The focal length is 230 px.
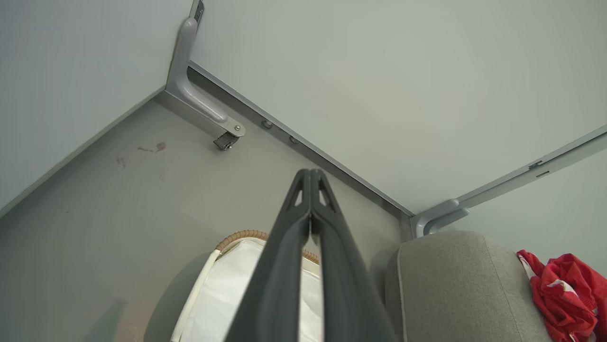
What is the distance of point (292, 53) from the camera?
0.56 meters

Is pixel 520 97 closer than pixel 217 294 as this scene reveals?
No

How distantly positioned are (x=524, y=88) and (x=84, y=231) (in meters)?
0.95

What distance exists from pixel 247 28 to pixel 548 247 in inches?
53.51

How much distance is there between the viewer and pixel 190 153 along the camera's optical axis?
566mm

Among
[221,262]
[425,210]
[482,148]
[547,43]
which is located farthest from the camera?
[425,210]

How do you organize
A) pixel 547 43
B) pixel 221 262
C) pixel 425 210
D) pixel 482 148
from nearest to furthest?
pixel 221 262, pixel 547 43, pixel 482 148, pixel 425 210

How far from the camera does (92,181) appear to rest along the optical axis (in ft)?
1.37

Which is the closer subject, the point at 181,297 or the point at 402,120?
the point at 181,297

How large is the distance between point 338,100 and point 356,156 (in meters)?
0.21

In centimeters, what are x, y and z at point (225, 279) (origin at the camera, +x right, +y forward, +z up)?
(-13.9, 39.8, -20.4)

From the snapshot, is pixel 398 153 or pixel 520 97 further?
pixel 398 153

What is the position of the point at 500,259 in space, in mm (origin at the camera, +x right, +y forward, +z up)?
(426, 481, -211)

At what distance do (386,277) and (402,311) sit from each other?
0.11 metres

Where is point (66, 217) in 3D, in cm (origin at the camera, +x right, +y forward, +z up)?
(-40.4, 36.7, -9.4)

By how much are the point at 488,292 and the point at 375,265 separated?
331 mm

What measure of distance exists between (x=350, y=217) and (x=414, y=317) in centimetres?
33.6

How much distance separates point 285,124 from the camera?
70.9 centimetres

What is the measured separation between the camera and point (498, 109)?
0.56 m

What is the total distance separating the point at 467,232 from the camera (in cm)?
55.9

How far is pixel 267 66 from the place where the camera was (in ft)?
1.94

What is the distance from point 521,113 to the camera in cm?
56.1

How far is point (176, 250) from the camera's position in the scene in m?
0.44
